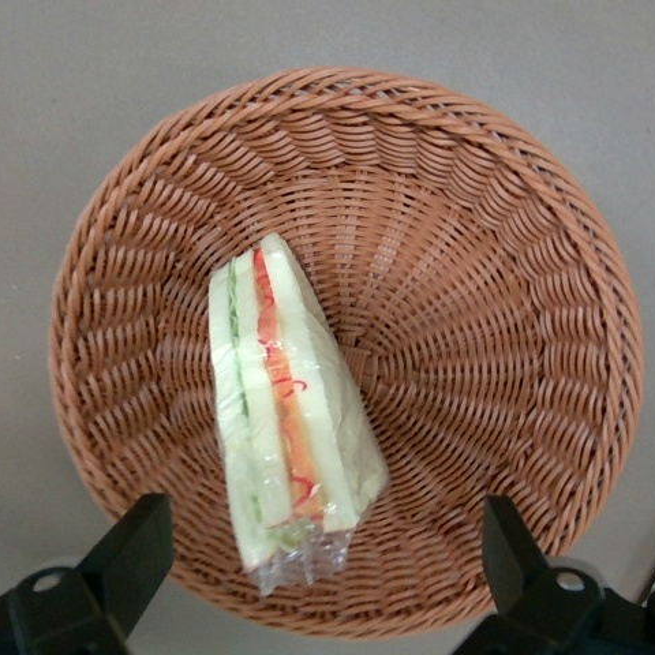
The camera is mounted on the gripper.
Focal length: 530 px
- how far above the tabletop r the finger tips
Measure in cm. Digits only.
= 15.4
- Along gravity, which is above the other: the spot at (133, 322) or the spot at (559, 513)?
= spot at (559, 513)
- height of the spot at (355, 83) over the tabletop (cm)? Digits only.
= 5.8
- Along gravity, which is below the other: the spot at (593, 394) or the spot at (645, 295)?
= spot at (645, 295)
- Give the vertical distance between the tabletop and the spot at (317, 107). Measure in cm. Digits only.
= 5.7
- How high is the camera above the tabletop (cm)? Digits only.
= 30.1
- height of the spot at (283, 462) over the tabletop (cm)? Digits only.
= 11.3
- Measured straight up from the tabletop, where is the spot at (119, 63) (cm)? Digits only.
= 0.0
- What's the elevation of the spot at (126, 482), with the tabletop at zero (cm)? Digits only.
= 4.6
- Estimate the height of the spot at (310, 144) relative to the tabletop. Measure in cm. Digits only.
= 3.2
